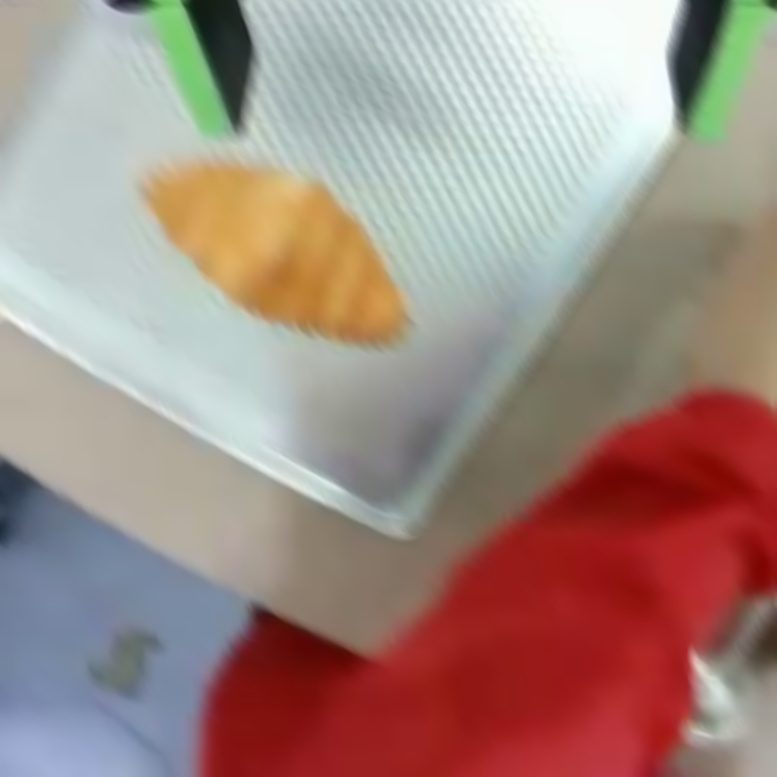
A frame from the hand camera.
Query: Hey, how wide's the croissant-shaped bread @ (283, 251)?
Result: 6.7 cm
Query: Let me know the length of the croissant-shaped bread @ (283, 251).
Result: 13.6 cm
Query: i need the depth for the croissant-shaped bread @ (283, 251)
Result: 33.3 cm
